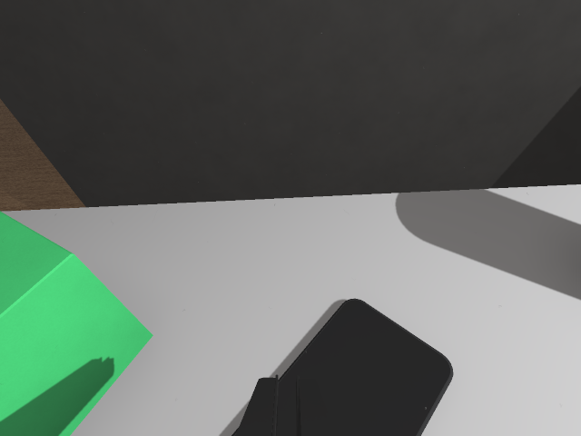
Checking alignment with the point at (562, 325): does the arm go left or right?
Right.
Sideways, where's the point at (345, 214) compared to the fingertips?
Right 4.8 centimeters.
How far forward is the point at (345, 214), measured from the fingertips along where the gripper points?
19.9 centimeters.
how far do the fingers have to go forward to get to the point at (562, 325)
10.5 centimeters.
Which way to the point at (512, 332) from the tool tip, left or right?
Right.
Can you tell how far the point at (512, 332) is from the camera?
20.9 centimeters.
